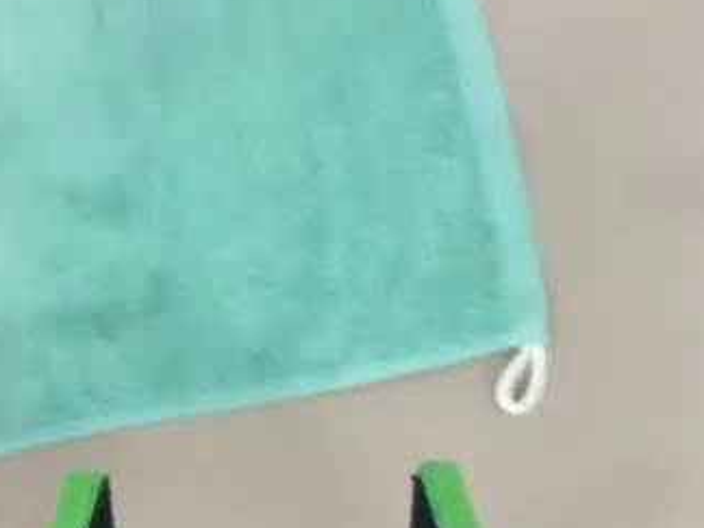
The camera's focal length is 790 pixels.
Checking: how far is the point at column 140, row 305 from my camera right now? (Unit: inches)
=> approximately 14.3 inches
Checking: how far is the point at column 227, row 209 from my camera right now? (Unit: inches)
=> approximately 14.0 inches
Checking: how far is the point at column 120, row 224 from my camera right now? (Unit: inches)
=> approximately 14.2 inches
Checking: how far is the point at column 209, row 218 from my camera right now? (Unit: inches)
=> approximately 14.1 inches
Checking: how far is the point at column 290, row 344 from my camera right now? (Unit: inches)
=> approximately 14.1 inches
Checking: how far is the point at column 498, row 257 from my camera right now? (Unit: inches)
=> approximately 13.7 inches
